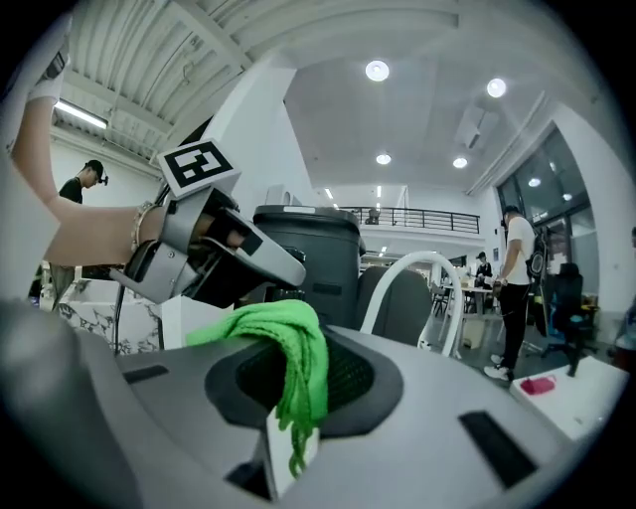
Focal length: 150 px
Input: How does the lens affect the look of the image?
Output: The wide fisheye lens bends straight lines and leaves the corners dark.
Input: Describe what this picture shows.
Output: A hand-held gripper with a black-and-white square marker is near a green cloth in a large white indoor workspace, with people standing in the background.
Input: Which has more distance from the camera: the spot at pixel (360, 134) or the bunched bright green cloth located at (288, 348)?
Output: Farther: the spot at pixel (360, 134)
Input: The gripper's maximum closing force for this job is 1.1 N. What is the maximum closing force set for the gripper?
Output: 1.1 N
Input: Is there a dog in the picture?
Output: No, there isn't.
